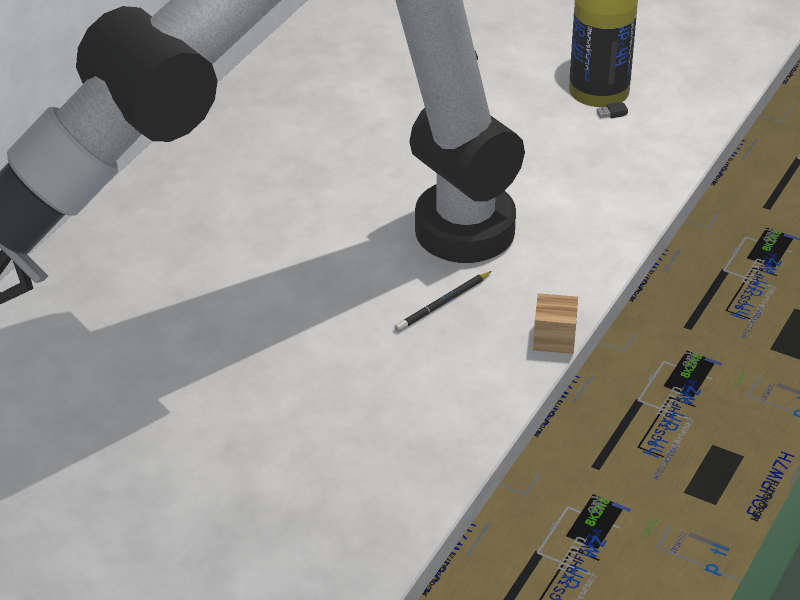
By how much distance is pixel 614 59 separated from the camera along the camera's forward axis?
6.621ft

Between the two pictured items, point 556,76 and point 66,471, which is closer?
point 66,471

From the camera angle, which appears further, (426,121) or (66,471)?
(426,121)

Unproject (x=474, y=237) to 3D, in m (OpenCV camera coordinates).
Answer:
(0.073, -0.061, 1.838)

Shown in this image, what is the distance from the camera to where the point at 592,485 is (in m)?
2.774

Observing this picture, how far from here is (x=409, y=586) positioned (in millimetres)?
1552

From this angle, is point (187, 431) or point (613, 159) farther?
point (613, 159)

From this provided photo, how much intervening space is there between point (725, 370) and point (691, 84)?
0.954 metres

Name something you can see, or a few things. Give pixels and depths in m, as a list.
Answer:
- pen [440, 301]: 1.808 m

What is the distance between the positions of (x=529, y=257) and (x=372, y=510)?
0.370 m

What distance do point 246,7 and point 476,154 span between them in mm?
370

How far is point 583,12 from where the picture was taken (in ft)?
6.533

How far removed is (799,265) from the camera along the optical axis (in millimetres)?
3147

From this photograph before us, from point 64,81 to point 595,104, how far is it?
23.77 inches

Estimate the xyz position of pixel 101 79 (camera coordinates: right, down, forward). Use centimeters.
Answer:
(-22.9, -16.9, 144.1)

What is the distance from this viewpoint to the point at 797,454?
2.819 metres

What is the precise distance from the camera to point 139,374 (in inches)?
68.66

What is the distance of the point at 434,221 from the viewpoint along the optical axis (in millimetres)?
1855
